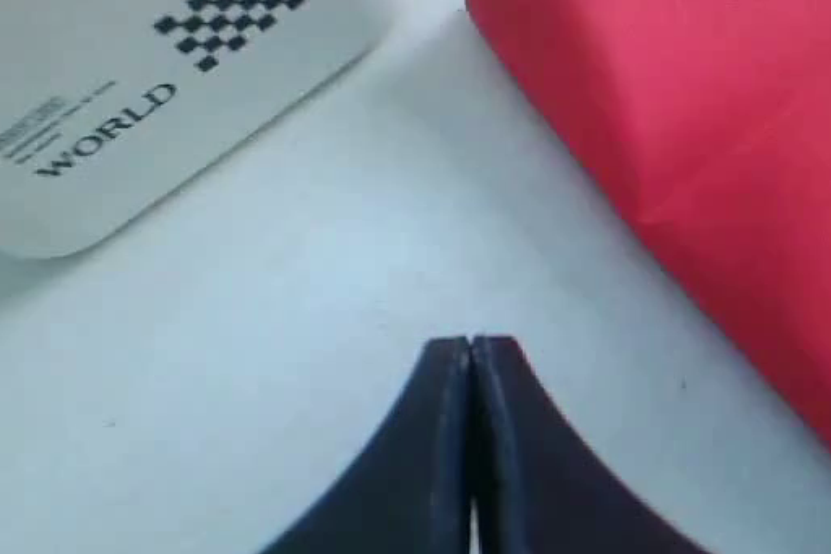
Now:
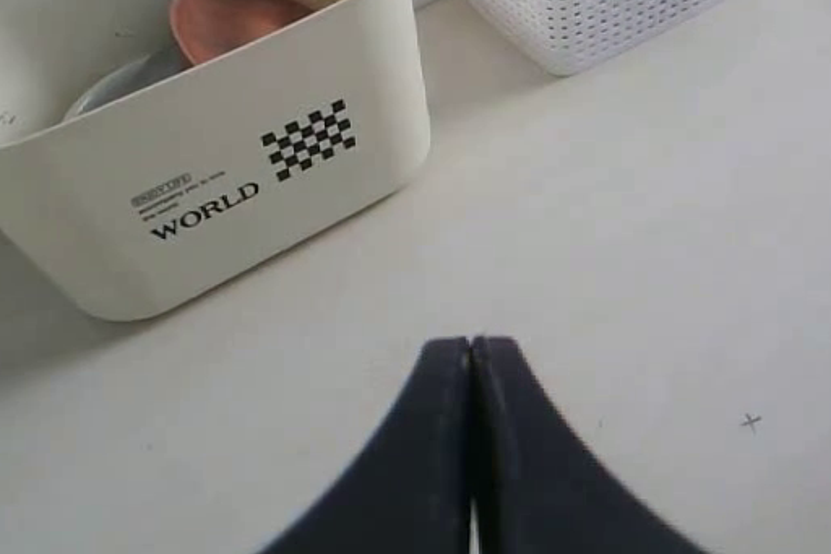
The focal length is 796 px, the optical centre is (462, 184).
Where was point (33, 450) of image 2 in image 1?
out of view
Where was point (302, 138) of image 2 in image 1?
[220, 12]
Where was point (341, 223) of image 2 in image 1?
[308, 96]
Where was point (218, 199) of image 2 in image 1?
[118, 114]
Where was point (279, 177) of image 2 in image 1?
[202, 68]
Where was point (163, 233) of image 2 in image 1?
[53, 169]
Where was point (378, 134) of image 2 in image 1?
out of view
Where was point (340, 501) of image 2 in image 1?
on the gripper
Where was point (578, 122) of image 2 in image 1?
out of view
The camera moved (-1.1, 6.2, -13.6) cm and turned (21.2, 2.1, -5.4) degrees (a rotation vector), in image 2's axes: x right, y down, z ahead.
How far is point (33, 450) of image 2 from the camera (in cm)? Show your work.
Same point in image 1: out of view, so can't triangulate
Estimated depth ≈ 40.6 cm
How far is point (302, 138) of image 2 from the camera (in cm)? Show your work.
Same point in image 1: (220, 12)
Lens distortion: small
Corrected for the turn = (220, 12) rotated by (-21.2, -2.1, 5.4) degrees = (195, 286)
Disparity in y = 286 - 138 = 148 px
Pixels from centre = 286 - 184 = 102 px
Depth = (focal length × move down - pixels from centre × move ahead) / disparity = (796 × 6.2 - 102 × (-13.6)) / 148 = (4935.2 - (-1387.2)) / 148 = 6322.4 / 148 = 42.7 cm
